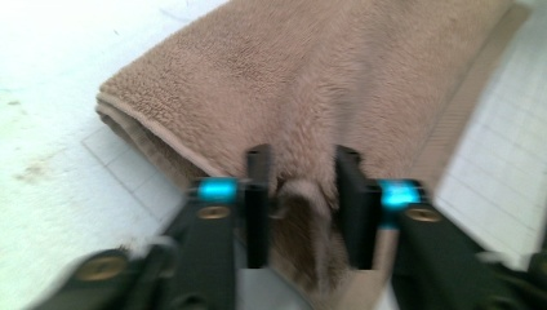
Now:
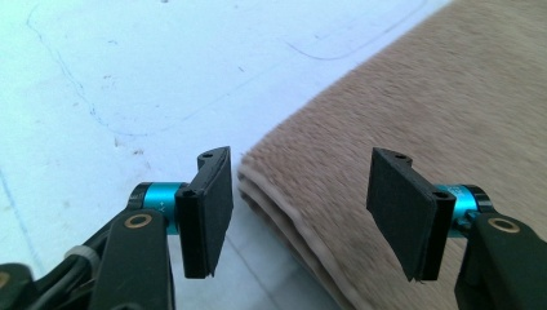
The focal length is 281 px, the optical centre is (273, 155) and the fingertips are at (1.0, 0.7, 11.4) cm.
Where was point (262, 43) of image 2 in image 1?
[139, 11]
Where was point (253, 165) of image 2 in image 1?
[108, 91]
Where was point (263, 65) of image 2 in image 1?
[137, 28]
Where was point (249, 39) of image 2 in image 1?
[126, 8]
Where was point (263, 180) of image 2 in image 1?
[116, 99]
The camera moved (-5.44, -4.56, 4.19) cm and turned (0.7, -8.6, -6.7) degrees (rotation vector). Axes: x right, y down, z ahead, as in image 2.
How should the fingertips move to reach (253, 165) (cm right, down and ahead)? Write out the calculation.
Match in image 1: (108, 91)
Lens distortion: small
Without the rotation = (108, 91) rotated by (-0.7, 8.6, 6.7) degrees = (168, 84)
Shift in x = 168 - 253 = -85 px
Pixels from centre = 168 - 273 = -105 px
Depth = (focal length · move right - pixels from centre · move ahead) / shift = (281 · (-5.44) - (-105) · 4.19) / (-85) = (-1528.64 - (-439.95)) / (-85) = -1088.69 / (-85) = 12.8 cm
Right of the camera = (x - centre x) · depth / focal length = (253 - 273) · 12.8 / 281 = -0.9 cm
Down from the camera = (y - centre y) · depth / focal length = (165 - 155) · 12.8 / 281 = 0.5 cm
Offset = (right, down, depth) - fingertips = (-0.9, 0.5, 12.8) - (1.0, 0.7, 11.4) = (-1.9, -0.2, 1.4) cm
Between the fingers? maybe
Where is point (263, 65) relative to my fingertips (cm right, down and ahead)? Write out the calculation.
Match in image 1: (137, 28)
Lens distortion: small
Without the rotation = (137, 28) rotated by (-0.7, 8.6, 6.7) degrees = (201, 27)
Shift in x = 201 - 263 = -62 px
Pixels from centre = 201 - 273 = -72 px
Depth = (focal length · move right - pixels from centre · move ahead) / shift = (281 · (-5.44) - (-72) · 4.19) / (-62) = (-1528.64 - (-301.68)) / (-62) = -1226.96 / (-62) = 19.8 cm
Right of the camera = (x - centre x) · depth / focal length = (263 - 273) · 19.8 / 281 = -0.7 cm
Down from the camera = (y - centre y) · depth / focal length = (65 - 155) · 19.8 / 281 = -6.3 cm
Offset = (right, down, depth) - fingertips = (-0.7, -6.3, 19.8) - (1.0, 0.7, 11.4) = (-1.7, -7.0, 8.4) cm
Between the fingers? no
